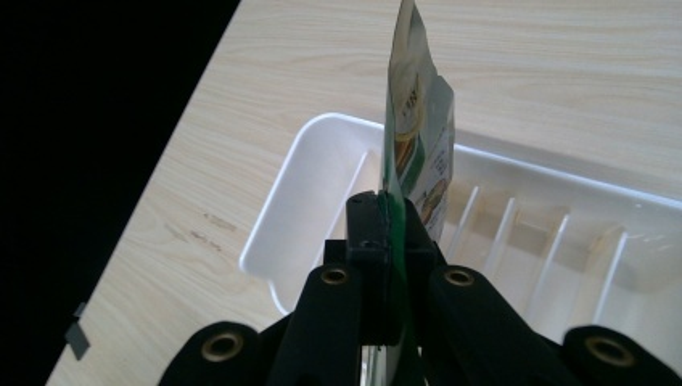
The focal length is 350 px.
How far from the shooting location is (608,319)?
212 millimetres

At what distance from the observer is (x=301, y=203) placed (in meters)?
0.257

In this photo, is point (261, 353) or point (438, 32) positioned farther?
point (438, 32)

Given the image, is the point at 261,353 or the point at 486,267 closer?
the point at 261,353

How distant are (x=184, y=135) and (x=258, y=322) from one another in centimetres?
25.5

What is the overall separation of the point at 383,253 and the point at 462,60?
27.7cm

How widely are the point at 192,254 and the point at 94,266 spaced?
0.632ft

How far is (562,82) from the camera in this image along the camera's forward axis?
0.265 metres

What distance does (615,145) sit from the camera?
0.784 feet

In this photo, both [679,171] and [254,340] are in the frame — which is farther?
[679,171]

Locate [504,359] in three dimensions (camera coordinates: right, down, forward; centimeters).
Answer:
(2.4, 2.4, 5.0)

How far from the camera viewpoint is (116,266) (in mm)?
424

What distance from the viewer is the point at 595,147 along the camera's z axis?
24.4cm

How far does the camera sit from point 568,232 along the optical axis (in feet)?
0.729

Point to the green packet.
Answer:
[414,137]

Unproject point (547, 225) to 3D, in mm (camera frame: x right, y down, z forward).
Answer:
(137, 21, 228)

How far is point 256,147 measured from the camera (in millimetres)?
380

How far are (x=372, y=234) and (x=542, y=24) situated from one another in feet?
0.955
